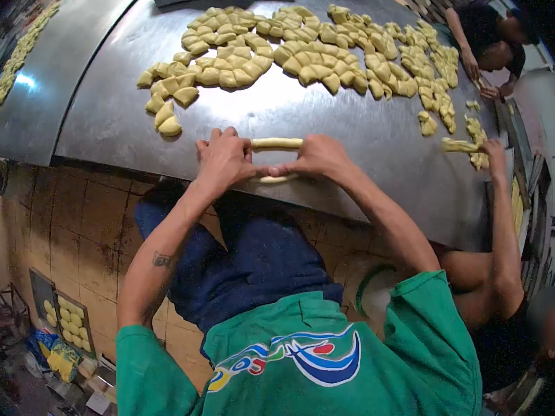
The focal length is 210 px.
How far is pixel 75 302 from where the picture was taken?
3.039 ft

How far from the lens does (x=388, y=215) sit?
30.0 centimetres

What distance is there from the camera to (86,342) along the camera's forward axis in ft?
3.085

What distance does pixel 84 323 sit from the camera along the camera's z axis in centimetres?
95.0

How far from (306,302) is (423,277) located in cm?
22.7

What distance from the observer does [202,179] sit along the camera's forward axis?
292 millimetres

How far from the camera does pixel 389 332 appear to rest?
227 millimetres

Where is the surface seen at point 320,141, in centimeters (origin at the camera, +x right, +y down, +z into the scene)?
(7.3, -11.2, 34.5)

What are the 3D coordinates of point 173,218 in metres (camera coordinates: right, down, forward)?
(-0.142, 0.013, 0.268)

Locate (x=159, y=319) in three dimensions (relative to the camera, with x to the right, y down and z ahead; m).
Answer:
(-0.801, 0.763, 1.149)

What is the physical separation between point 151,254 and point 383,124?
52.5cm

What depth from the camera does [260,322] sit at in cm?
37.4

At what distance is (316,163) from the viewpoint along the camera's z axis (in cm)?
33.0

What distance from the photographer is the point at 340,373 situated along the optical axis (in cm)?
19.3

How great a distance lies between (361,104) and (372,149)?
0.364ft
